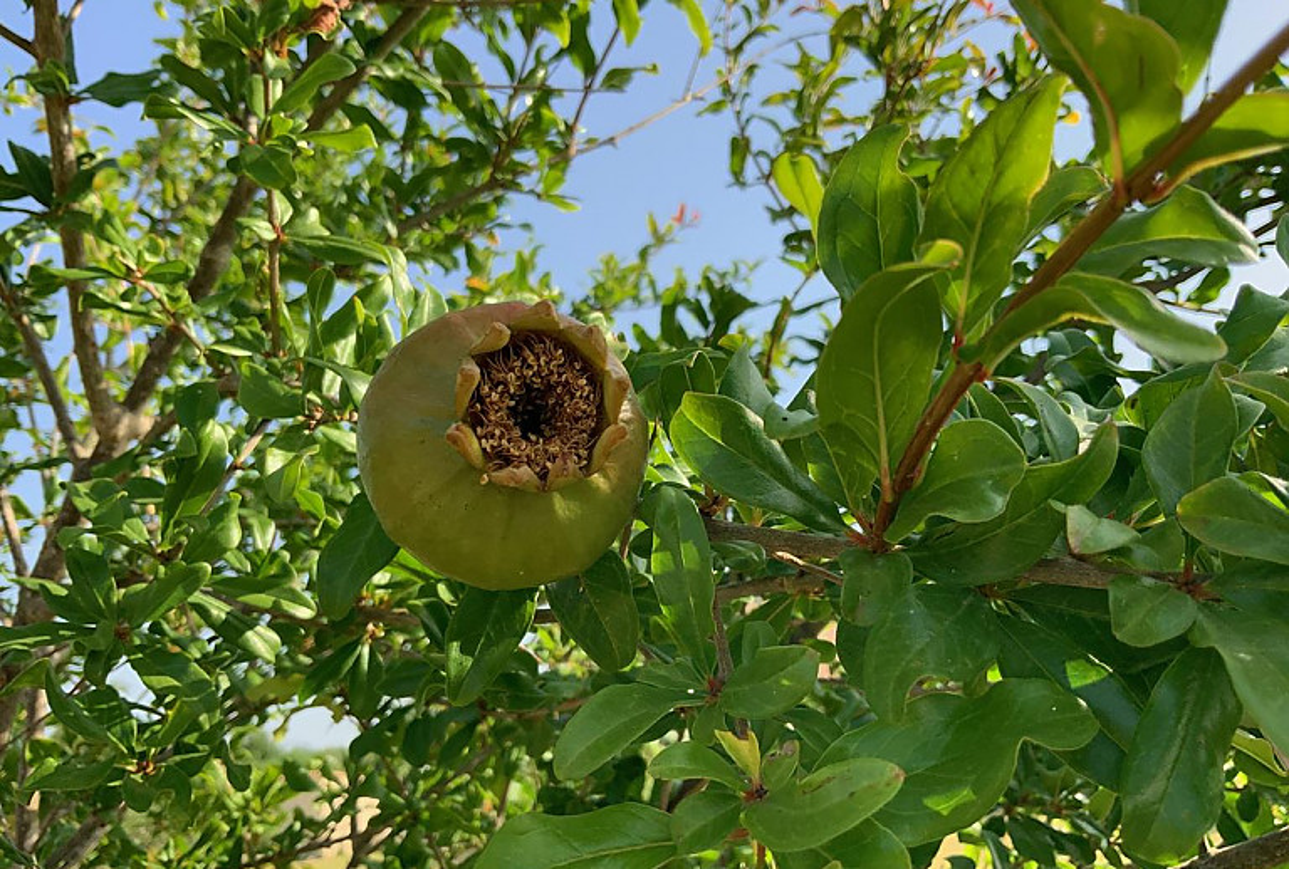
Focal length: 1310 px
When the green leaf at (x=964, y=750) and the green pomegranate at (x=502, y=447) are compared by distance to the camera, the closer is the green leaf.
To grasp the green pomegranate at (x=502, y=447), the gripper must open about 2.7 inches.
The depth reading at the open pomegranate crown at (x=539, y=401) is 12.9 inches.
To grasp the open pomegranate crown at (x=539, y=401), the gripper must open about 1.7 inches.
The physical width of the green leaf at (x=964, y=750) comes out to 1.0 inches.
